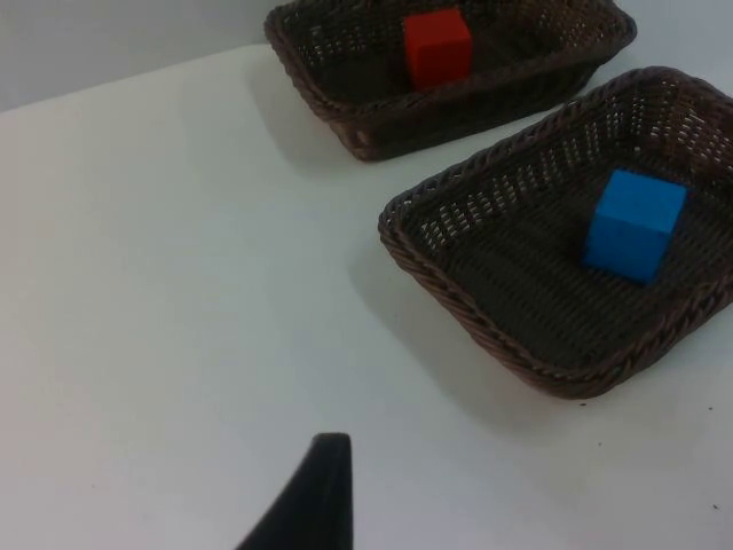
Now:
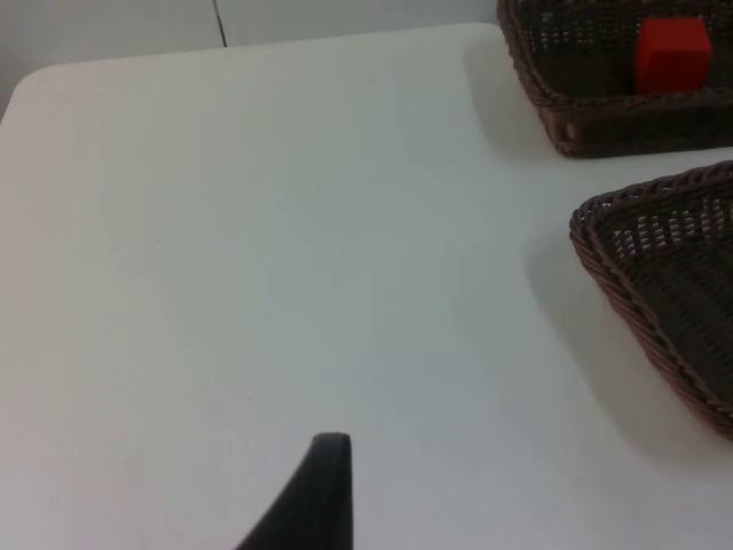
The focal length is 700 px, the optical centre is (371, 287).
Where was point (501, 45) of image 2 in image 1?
[277, 65]
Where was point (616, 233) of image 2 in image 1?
[423, 226]
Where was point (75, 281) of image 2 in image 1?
out of view
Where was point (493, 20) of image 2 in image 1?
[264, 41]
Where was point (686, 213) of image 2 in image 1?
[481, 194]
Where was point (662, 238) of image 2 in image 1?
[465, 222]
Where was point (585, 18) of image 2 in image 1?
[352, 26]
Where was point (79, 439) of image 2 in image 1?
out of view
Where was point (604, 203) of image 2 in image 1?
[404, 201]
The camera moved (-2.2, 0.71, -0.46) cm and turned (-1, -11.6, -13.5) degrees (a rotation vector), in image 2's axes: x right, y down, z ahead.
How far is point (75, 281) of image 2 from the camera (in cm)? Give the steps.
In image 1: out of view, so can't triangulate
Depth by eye: about 53.6 cm
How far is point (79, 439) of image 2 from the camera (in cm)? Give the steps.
In image 1: out of view, so can't triangulate
Depth by eye: about 44.9 cm
